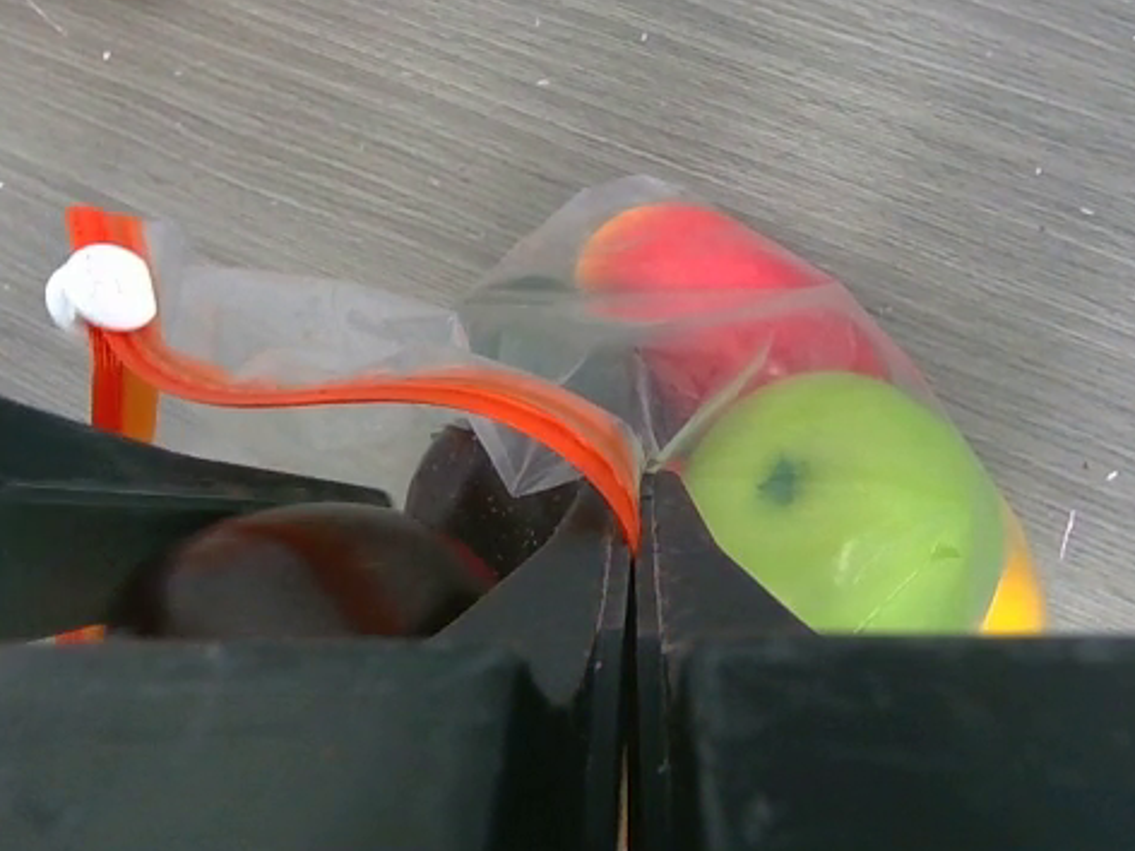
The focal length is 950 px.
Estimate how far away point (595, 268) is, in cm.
32.4
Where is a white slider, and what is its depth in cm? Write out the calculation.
Pixel: (102, 287)
Edge pixels: (100, 244), (100, 328)
Span in the image = 328 - 244 = 84 px
True span ~ 1.5 cm
Depth = focal length * true span / span in the image = 950 * 1.5 / 84 = 17.0 cm
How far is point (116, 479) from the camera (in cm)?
13.5
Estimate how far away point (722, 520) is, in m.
0.21
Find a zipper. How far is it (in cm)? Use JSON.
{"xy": [140, 366], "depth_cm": 16.1}
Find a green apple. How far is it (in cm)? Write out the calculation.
Pixel: (840, 491)
Edge pixels: (741, 402), (981, 617)
Span in the image = sqrt((981 - 741)**2 + (617 - 402)**2) = 322 px
True span ~ 7.4 cm
Depth = focal length * true span / span in the image = 950 * 7.4 / 322 = 21.8 cm
